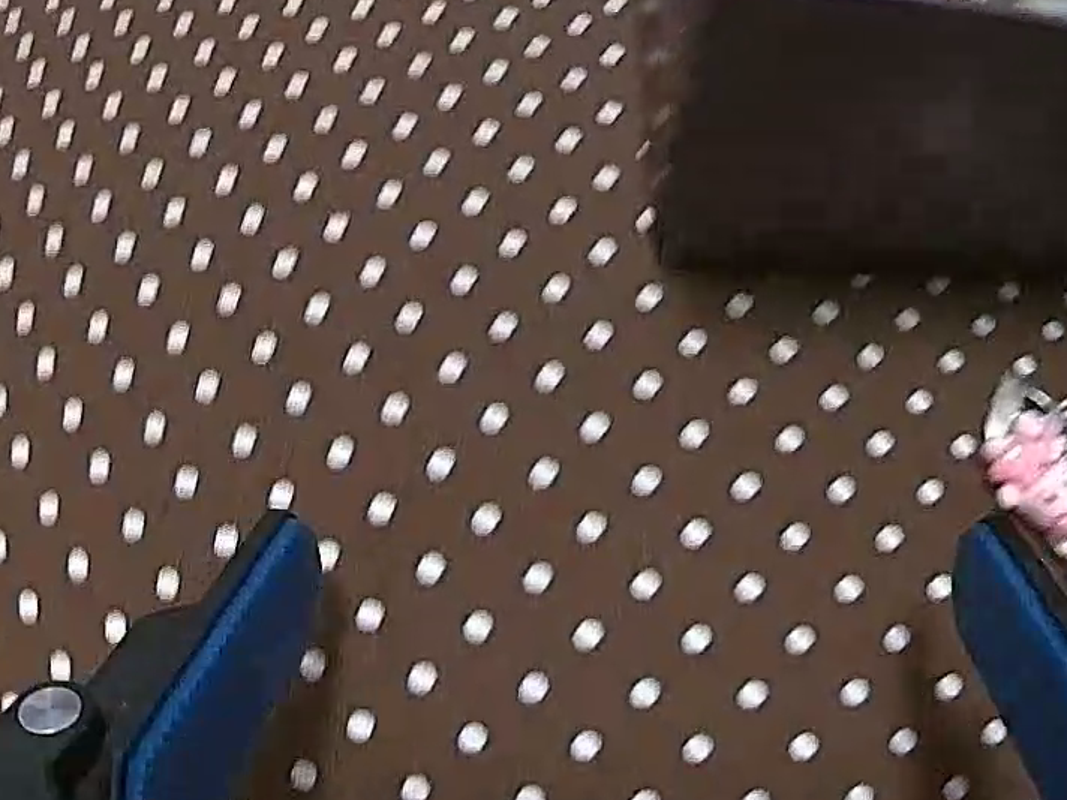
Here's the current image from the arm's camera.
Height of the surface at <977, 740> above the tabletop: 0cm.
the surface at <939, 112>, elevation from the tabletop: 5cm.
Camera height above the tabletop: 14cm.
